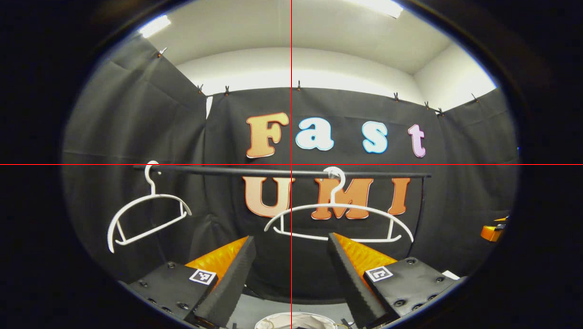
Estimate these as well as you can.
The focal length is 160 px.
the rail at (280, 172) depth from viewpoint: 12.4 inches.
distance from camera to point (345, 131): 37.0 inches.
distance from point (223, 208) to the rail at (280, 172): 32.7 inches.
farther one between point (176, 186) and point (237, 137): Point (237, 137).
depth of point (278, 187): 35.6 inches.
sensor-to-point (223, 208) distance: 36.9 inches.
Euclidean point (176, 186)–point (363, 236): 47.9 inches.
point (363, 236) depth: 32.5 inches.
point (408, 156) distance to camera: 34.3 inches.
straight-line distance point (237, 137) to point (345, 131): 28.6 inches.
